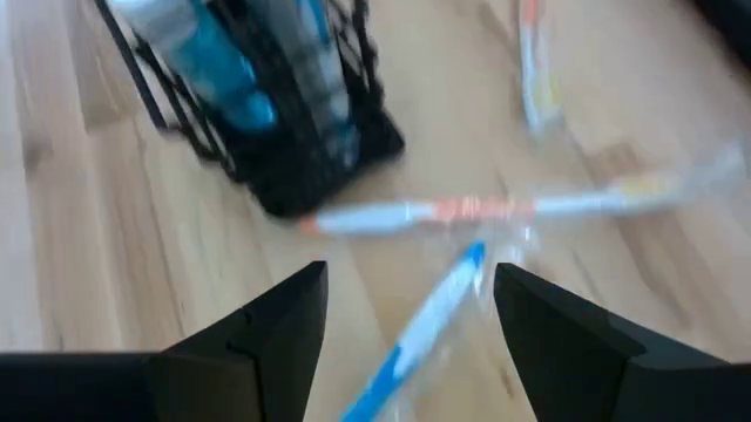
From the gripper's perspective, how far above or below its aim is the toothbrush at (431, 320), in centimetres? A rough figure will do. Don't use digits.
Down by five centimetres
Which way is the toothbrush at (431, 320), left or right of the gripper jaws?
Right
3 centimetres forward along the gripper axis — would that still leave it short of the toothbrush at (431, 320)?
Yes
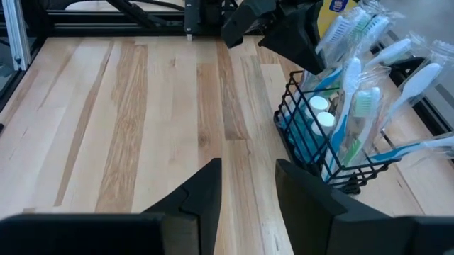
From the gripper's perspective, how far above or below its aim is the toothbrush at (421, 80), in centimetres? A rough figure will do. Don't use digits.
Up by three centimetres
Which way is the toothbrush at (421, 80), left or right of the gripper jaws?
Right
6 centimetres forward along the gripper axis — would that still leave it short of the toothbrush at (421, 80)?
Yes
